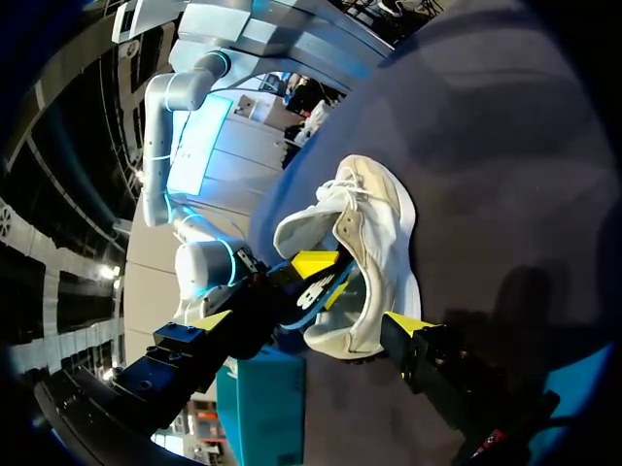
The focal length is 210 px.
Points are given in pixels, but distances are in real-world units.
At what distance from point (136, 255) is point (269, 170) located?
1988 mm

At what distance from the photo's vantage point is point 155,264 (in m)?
1.727

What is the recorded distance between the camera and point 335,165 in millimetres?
441

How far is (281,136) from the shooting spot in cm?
283.4

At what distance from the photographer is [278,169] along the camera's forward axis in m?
2.710

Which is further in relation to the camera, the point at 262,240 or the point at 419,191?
the point at 262,240

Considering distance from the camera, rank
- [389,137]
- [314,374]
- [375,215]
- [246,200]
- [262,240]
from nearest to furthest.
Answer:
[375,215]
[389,137]
[314,374]
[262,240]
[246,200]

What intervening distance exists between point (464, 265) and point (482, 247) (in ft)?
0.093

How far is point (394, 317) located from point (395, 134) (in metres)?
0.310

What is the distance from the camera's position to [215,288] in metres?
0.285

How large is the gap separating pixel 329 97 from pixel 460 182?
8.631ft

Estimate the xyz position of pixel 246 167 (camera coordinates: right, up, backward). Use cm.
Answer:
(-80.7, 90.9, -245.3)

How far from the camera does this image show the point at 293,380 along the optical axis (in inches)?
13.33

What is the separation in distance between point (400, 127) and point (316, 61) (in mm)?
604

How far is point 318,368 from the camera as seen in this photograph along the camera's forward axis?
0.327 meters

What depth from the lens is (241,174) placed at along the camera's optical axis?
2.401 meters

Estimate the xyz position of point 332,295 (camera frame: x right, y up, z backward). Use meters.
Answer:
(0.023, -0.056, -0.193)

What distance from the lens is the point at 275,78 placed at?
2.196 meters

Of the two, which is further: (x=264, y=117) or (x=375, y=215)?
(x=264, y=117)

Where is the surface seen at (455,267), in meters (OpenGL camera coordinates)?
(0.154, -0.031, -0.176)

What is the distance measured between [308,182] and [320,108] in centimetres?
212.7

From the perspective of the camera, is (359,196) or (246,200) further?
(246,200)

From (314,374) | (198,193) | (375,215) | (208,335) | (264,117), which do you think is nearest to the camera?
(208,335)
